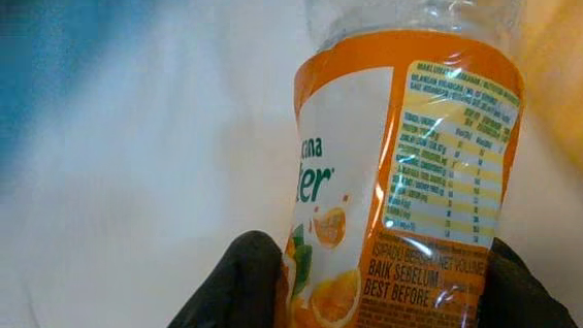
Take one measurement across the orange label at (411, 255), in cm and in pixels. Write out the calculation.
True size ≈ 3.5 cm
Endpoints: (288, 243), (485, 263)
Apparent size = √((485 − 288)² + (263 − 243)²) = 198 px
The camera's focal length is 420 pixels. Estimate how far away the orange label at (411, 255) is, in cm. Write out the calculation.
Distance = focal length × true size ÷ apparent size = 420 × 3.5 ÷ 198 = 7.4 cm
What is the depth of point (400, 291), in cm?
6.8
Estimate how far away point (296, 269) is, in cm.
7.6
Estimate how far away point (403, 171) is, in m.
0.070
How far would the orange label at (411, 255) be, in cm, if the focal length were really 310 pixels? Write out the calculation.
Distance = focal length × true size ÷ apparent size = 310 × 3.5 ÷ 198 = 5.5 cm
